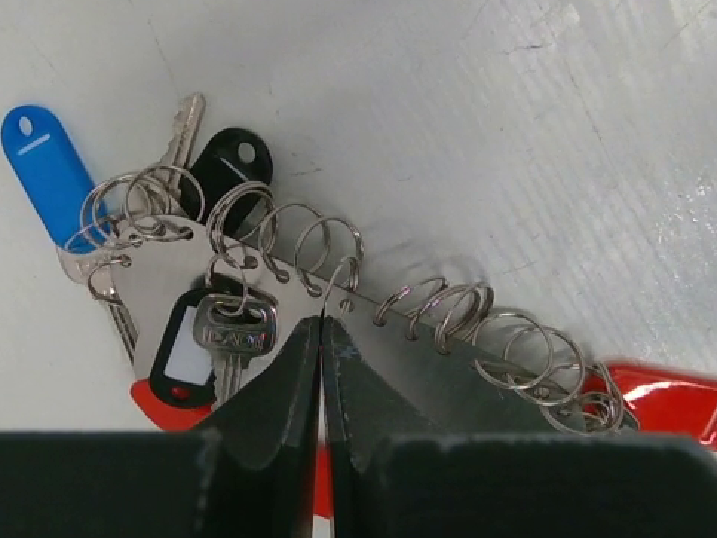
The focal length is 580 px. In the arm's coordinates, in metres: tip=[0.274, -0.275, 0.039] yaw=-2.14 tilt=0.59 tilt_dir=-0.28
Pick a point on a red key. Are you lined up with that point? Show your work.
Red key: pixel (711, 410)
Where the gripper would land: (334, 298)
Gap right in the picture ≈ 0.108 m
Gap up in the picture ≈ -0.030 m
Picture right, in the arm's axes = (cos(yaw), sin(yaw)) = (cos(-2.14), sin(-2.14)) = (-0.539, -0.842)
Picture up, in the arm's axes = (-sin(yaw), cos(yaw)) = (0.842, -0.539)
Move = gap right × picture right + gap up × picture up = 0.108 × (-0.539, -0.842) + (-0.030) × (0.842, -0.539) = (-0.083, -0.075) m
Goal = tip + move = (0.274, -0.275) + (-0.083, -0.075) = (0.191, -0.350) m
Length of the move = √((-0.083)² + (-0.075)²) = 0.112 m
Lined up (within 0.02 m)? 0.112 ≥ 0.02, so no
